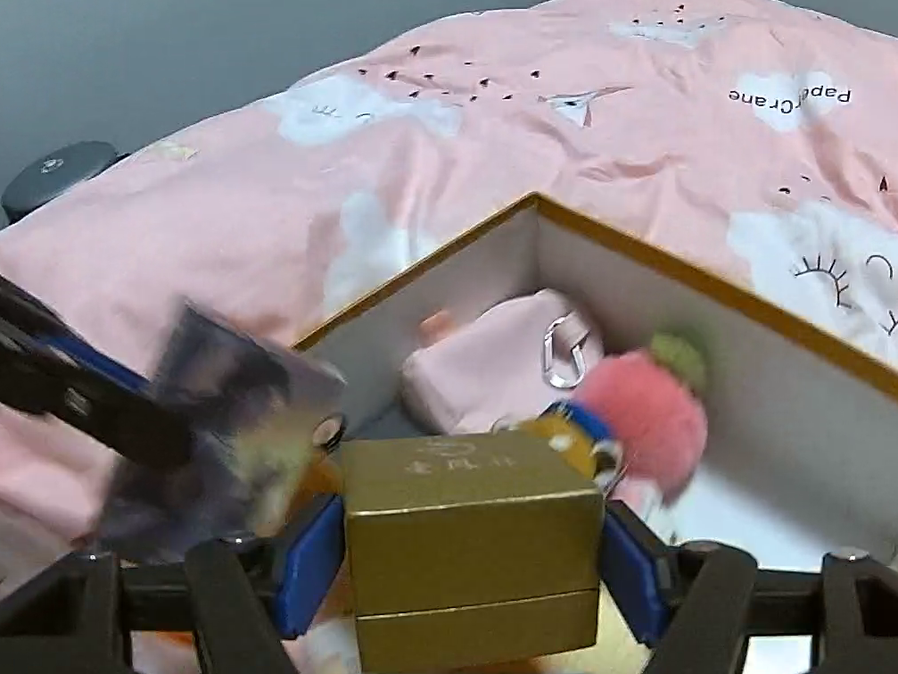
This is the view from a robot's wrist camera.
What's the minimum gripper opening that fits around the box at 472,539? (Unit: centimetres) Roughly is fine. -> around 5 cm
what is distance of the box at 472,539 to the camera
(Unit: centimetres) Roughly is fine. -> around 13 cm
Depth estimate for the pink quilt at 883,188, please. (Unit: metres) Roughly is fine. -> around 0.57 m
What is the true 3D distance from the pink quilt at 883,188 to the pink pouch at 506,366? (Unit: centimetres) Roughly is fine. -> around 46 cm
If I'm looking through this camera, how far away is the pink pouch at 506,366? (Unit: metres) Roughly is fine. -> around 0.40 m
